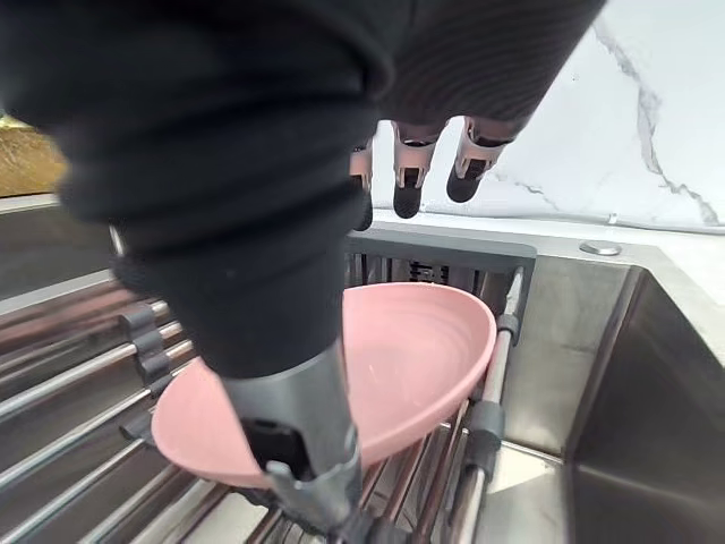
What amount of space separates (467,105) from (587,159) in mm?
346

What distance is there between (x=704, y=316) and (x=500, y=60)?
20.0 cm

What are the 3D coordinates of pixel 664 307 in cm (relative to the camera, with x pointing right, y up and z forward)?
(18.8, -1.3, 20.8)

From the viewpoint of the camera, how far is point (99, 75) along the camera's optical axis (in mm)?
38

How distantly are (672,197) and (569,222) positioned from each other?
86 mm

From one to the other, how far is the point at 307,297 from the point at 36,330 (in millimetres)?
222

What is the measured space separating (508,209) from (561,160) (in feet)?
0.223

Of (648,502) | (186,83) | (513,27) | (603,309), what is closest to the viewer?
(186,83)

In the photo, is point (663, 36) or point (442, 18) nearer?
point (442, 18)

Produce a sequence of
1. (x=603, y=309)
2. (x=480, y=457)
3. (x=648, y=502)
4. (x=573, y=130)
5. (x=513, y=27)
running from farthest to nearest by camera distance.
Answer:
(x=573, y=130), (x=603, y=309), (x=648, y=502), (x=480, y=457), (x=513, y=27)

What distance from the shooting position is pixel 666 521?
152mm

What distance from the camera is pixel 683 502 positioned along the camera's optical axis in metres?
0.145

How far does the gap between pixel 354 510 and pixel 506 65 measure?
10.7 centimetres

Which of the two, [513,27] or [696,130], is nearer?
[513,27]

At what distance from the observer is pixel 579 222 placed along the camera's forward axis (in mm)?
365

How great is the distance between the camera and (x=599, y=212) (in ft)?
1.163

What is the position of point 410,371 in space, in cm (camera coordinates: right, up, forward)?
(3.5, -5.2, 20.9)

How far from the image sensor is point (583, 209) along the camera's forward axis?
1.180 feet

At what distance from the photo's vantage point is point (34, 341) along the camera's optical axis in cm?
19.0

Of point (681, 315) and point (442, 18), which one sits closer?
point (442, 18)

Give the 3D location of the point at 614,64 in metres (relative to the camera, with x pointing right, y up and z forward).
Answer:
(0.240, 0.205, 0.315)

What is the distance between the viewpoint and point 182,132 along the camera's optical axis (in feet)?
0.137

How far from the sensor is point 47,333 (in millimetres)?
196
